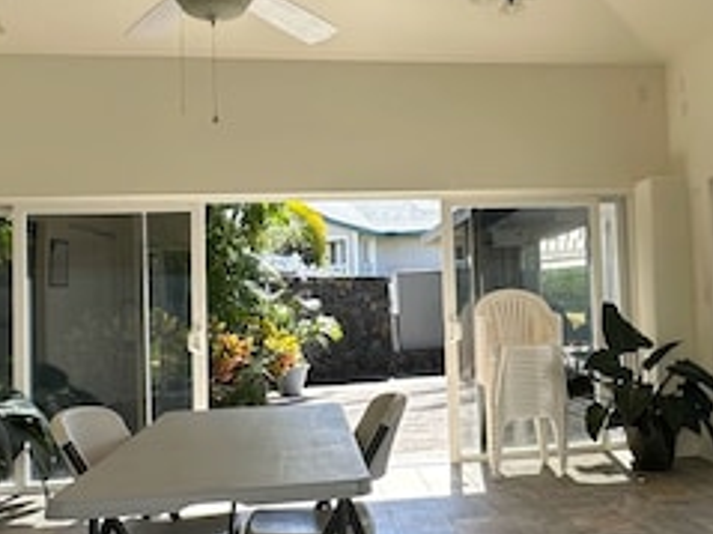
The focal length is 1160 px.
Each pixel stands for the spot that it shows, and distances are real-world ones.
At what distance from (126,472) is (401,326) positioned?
35.6ft

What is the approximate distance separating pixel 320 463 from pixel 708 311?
4.54 metres

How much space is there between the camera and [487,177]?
7.83 meters

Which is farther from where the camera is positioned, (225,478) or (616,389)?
(616,389)

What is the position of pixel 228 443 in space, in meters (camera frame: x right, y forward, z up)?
(-0.40, 4.10, -0.57)

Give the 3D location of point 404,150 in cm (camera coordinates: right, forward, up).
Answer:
(32, 780, 77)

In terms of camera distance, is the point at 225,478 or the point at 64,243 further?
the point at 64,243

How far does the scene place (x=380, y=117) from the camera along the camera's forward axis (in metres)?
7.79

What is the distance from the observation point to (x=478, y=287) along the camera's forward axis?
796 cm

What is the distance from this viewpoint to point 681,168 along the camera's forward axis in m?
7.71

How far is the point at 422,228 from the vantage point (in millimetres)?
16129

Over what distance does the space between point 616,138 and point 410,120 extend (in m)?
1.43

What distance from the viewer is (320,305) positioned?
14.3m

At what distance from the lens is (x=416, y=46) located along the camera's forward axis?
7.59 m

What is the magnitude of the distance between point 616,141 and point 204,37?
2.80 meters

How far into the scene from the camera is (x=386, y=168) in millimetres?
7794

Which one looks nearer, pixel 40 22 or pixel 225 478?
pixel 225 478

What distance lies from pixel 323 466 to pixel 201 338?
4.65 meters

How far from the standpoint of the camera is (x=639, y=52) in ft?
25.1

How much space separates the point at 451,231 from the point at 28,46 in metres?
2.89

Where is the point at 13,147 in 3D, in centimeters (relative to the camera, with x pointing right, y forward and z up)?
(-206, 769, 76)
